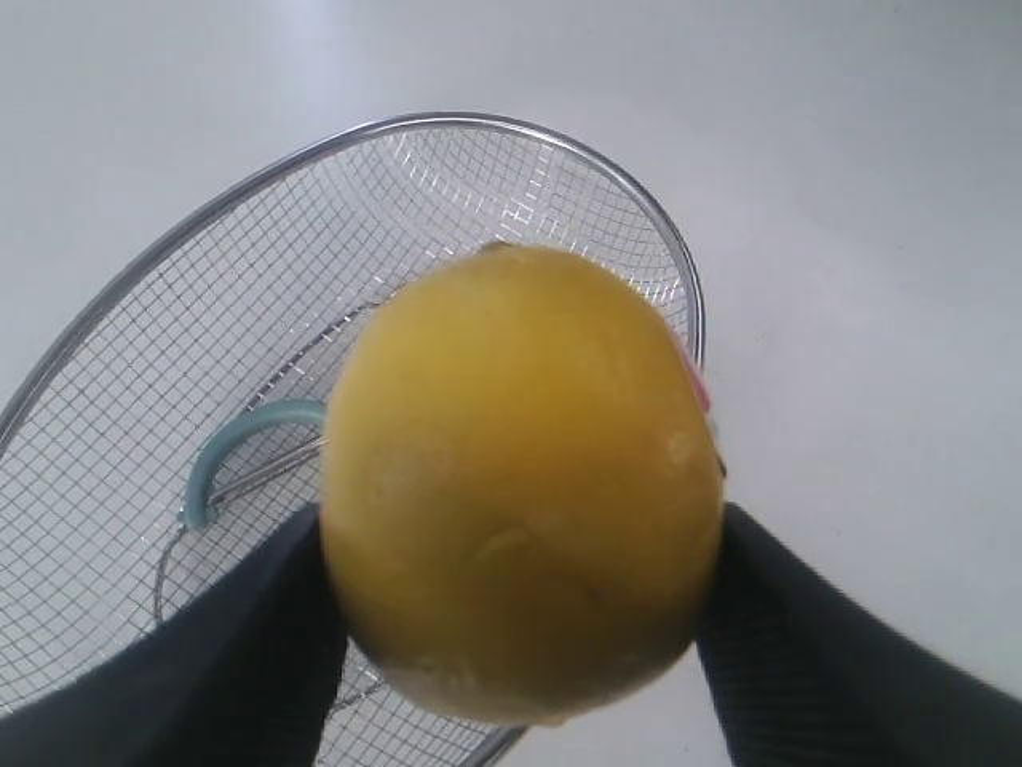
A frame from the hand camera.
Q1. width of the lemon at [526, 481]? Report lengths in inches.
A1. 2.0

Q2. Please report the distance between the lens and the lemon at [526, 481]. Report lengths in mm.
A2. 90

